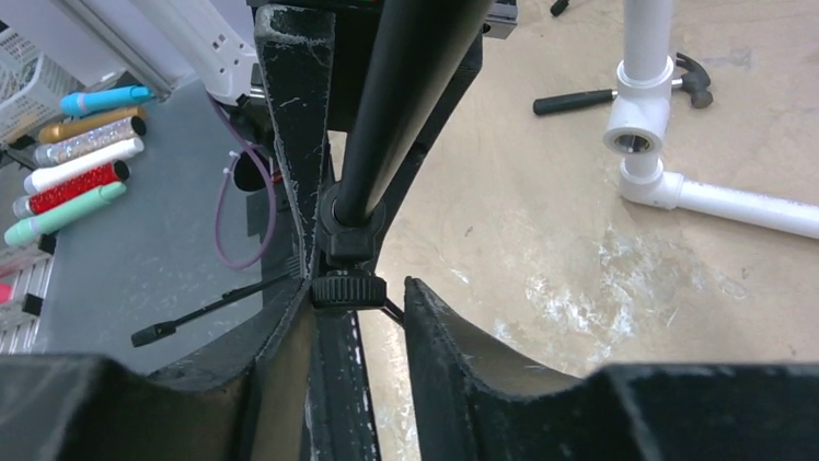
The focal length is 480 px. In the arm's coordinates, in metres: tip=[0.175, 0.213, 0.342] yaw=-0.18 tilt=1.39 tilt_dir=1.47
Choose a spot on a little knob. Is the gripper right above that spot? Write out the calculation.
Little knob: at (346, 292)
Spot straight below the gripper: (357, 288)
Gap right in the image ≈ 0.003 m
Gap up in the image ≈ -0.008 m
Image right, in the arm's axes = (cos(yaw), sin(yaw)) = (cos(-0.18), sin(-0.18)) = (0.984, -0.179)
Image up, in the arm's axes = (-sin(yaw), cos(yaw)) = (0.179, 0.984)
Move = gap right * image right + gap up * image up = 0.003 * (0.984, -0.179) + (-0.008) * (0.179, 0.984) = (0.002, -0.008) m
Goal = tip + move = (0.175, 0.213) + (0.002, -0.008) = (0.177, 0.205) m
Distance to move = sqrt(0.002^2 + (-0.008)^2) = 0.008 m
Lined up (within 0.02 m)? 0.008 < 0.02, so yes
